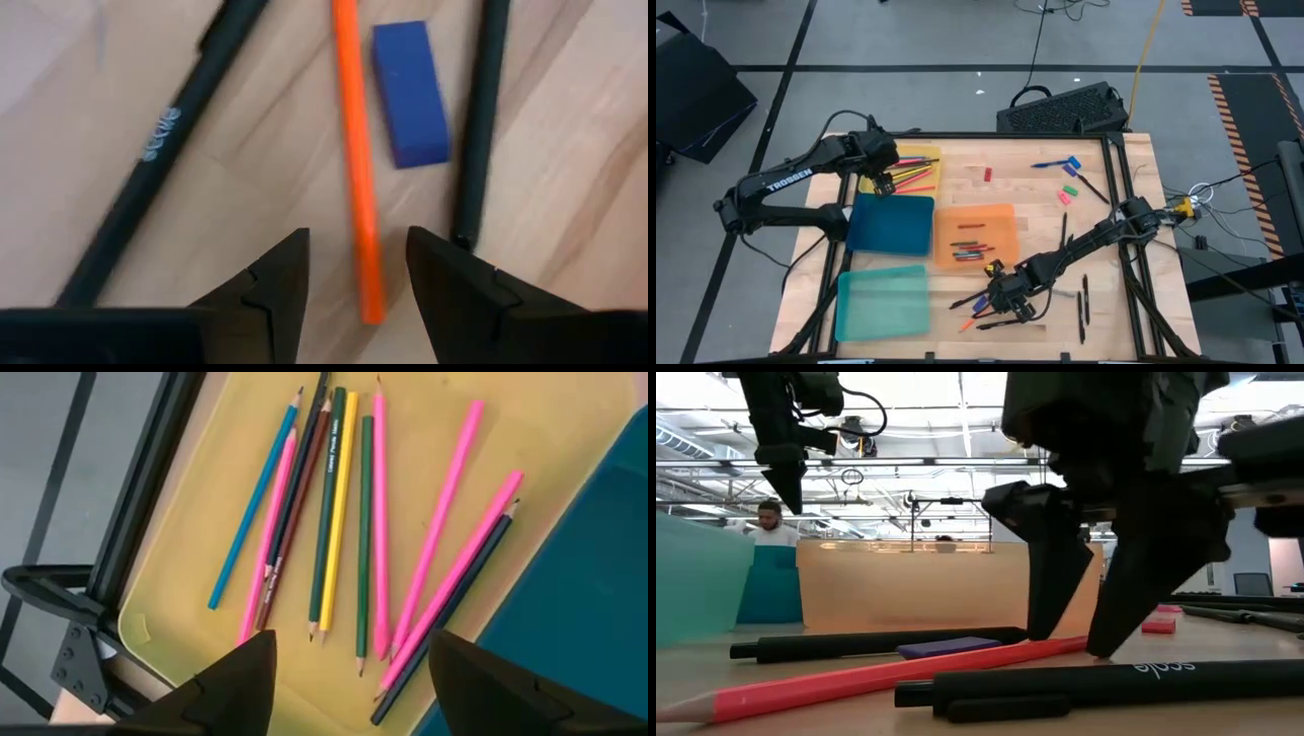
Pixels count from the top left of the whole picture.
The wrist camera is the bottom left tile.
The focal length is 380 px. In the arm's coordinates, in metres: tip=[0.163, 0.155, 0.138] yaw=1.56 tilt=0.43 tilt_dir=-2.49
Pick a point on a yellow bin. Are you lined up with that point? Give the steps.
Yellow bin: at (549, 441)
Where the gripper would land: (396, 609)
Gap right in the image ≈ 0.091 m
Gap up in the image ≈ 0.103 m
Image right, in the arm's axes = (cos(yaw), sin(yaw)) = (cos(1.56), sin(1.56)) = (0.011, 1.000)
Image up, in the arm's axes = (-sin(yaw), cos(yaw)) = (-1.000, 0.011)
Move = gap right * image right + gap up * image up = 0.091 * (0.011, 1.000) + 0.103 * (-1.000, 0.011) = (-0.102, 0.092) m
Target = tip + move = (0.163, 0.155) + (-0.102, 0.092) = (0.061, 0.247) m
Length of the move = sqrt((-0.102)^2 + 0.092^2) = 0.137 m
Lined up (within 0.02 m)? 0.137 >= 0.02, so no
